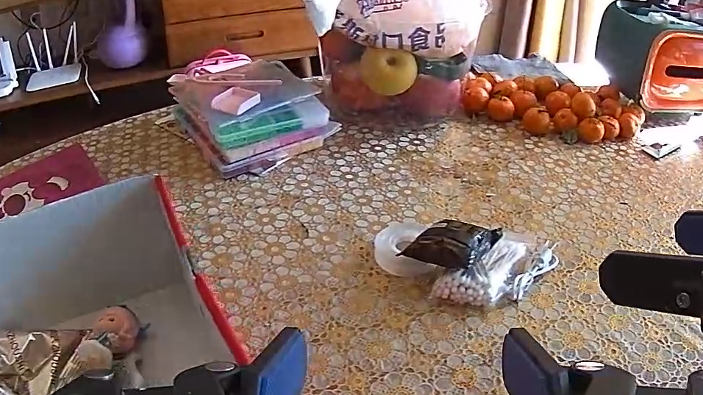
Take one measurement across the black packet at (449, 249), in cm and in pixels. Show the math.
Actual span ≈ 4.4 cm
Edge pixels: (445, 272), (456, 220)
Apparent span = sqrt((456 - 445)^2 + (272 - 220)^2) = 53 px
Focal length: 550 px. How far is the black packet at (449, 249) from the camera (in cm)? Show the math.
Distance = focal length * actual span / apparent span = 550 * 4.4 / 53 = 45.7 cm
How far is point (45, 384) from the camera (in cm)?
30.9
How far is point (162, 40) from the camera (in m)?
1.659
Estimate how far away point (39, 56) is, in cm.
156.9
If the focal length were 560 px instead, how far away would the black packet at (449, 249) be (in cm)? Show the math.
Distance = focal length * actual span / apparent span = 560 * 4.4 / 53 = 46.5 cm
